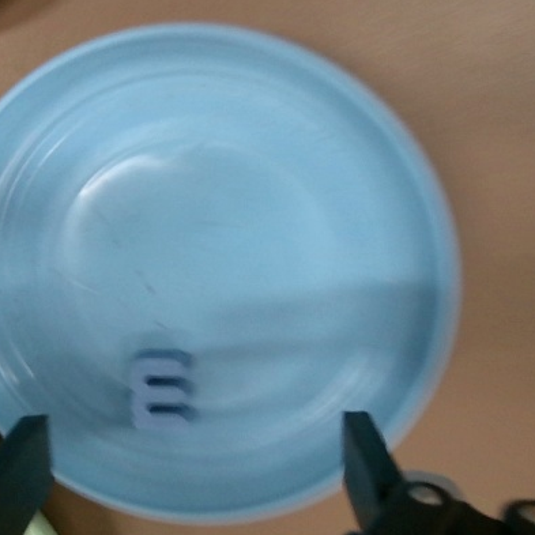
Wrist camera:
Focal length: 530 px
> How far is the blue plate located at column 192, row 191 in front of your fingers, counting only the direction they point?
58 mm
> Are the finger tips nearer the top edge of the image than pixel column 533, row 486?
Yes
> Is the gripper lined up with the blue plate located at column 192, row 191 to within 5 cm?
No
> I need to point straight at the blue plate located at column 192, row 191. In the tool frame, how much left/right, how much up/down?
Left by 4 mm, up by 71 mm
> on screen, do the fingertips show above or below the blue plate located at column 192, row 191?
Below
